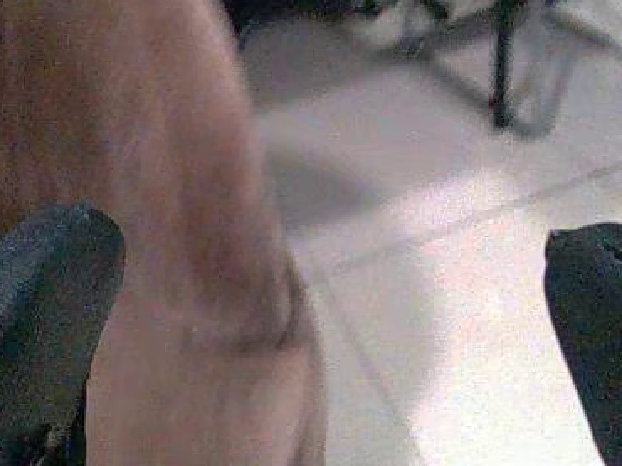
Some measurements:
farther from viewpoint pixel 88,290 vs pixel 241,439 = pixel 241,439
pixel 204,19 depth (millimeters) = 548
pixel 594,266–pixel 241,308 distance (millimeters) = 477
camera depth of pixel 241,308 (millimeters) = 553
